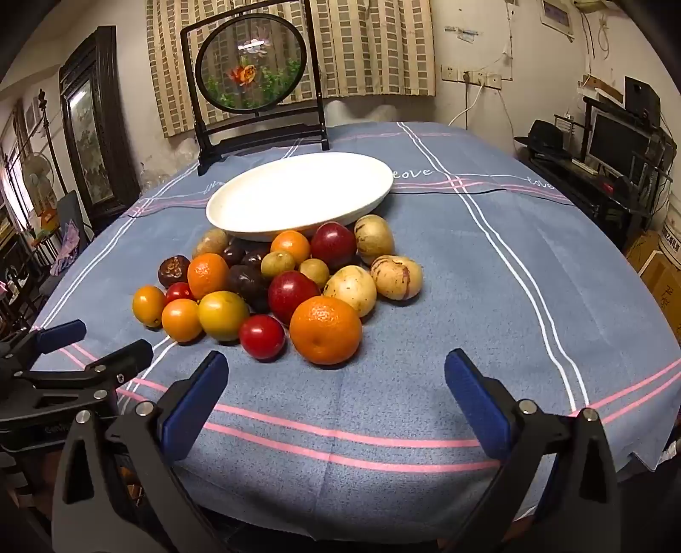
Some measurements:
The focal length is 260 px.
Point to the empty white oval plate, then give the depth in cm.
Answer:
<298, 192>, 37.6 cm
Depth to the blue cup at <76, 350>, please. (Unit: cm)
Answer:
no blue cup in this image
